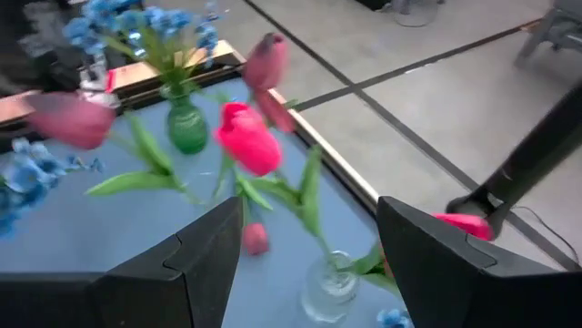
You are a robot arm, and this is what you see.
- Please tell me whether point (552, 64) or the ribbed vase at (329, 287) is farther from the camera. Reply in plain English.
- Ranking point (552, 64) and the ribbed vase at (329, 287) by depth, the farther comes out as point (552, 64).
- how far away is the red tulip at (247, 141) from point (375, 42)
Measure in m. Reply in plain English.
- The 3D distance between point (375, 42) and the red tulip at (247, 141) comes to 2.817 m.
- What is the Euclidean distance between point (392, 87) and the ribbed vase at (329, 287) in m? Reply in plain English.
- The real-world distance between point (392, 87) and the ribbed vase at (329, 287) is approximately 2.119 m.
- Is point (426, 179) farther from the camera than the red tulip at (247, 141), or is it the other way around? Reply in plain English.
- Between point (426, 179) and the red tulip at (247, 141), the object deeper in the scene is point (426, 179).
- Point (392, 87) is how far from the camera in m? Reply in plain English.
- Point (392, 87) lies at roughly 2.191 m from the camera.
